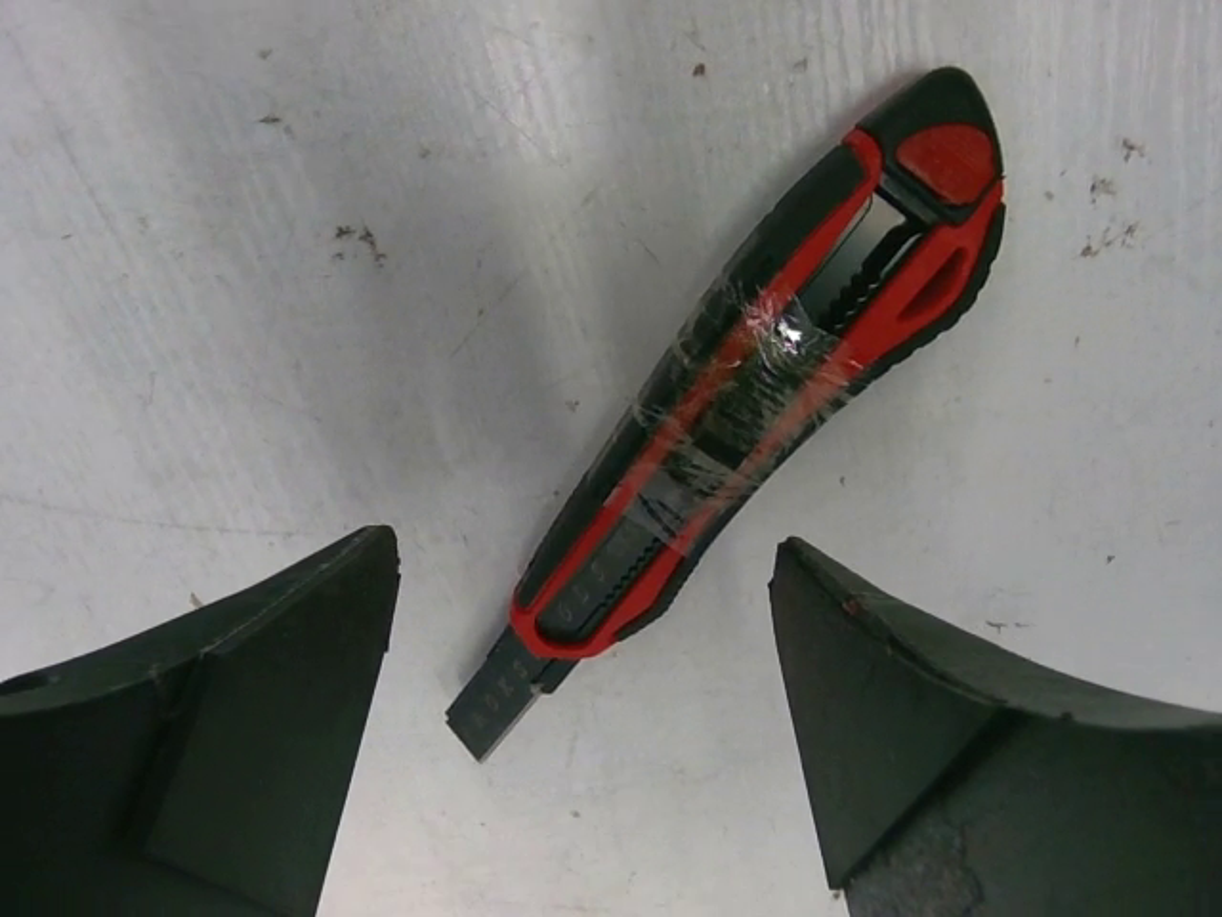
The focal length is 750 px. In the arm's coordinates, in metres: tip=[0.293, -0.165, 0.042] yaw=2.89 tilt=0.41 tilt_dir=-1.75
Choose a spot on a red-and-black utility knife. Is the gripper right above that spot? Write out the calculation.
Red-and-black utility knife: pixel (871, 256)
Spot straight below the gripper: (587, 513)
Error right in the image ≈ 0.052 m
Error up in the image ≈ 0.055 m
Image right, in the arm's axes = (cos(yaw), sin(yaw)) = (cos(2.89), sin(2.89)) = (-0.969, 0.249)
Image up, in the arm's axes = (-sin(yaw), cos(yaw)) = (-0.249, -0.969)
Move = error right × image right + error up × image up = 0.052 × (-0.969, 0.249) + 0.055 × (-0.249, -0.969) = (-0.064, -0.040) m
Goal = tip + move = (0.293, -0.165) + (-0.064, -0.040) = (0.229, -0.205) m
Distance to move = √((-0.064)² + (-0.040)²) = 0.075 m
Lined up (within 0.02 m)? 0.075 ≥ 0.02, so no
